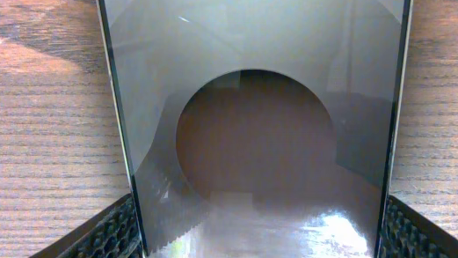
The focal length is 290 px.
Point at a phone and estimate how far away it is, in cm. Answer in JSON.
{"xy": [255, 38], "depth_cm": 7.4}
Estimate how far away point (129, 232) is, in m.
0.079
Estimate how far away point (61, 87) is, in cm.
8.5
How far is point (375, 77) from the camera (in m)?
0.077
